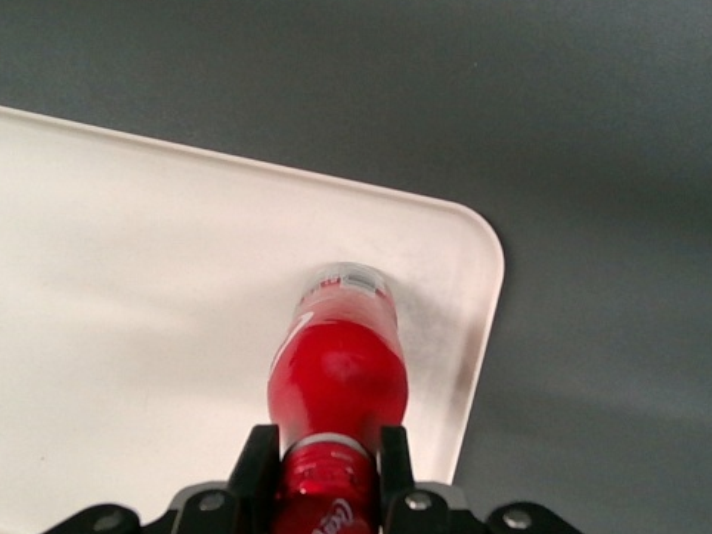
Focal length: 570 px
(1) What's the range from the camera to pixel (700, 12) in millimeters? Number only.
Solution: 284
(2) Next: pixel (554, 528) or pixel (560, 338), which is closer to the camera?
Solution: pixel (554, 528)
(3) Camera distance of pixel (502, 389) in millimeters? Number only.
Solution: 313
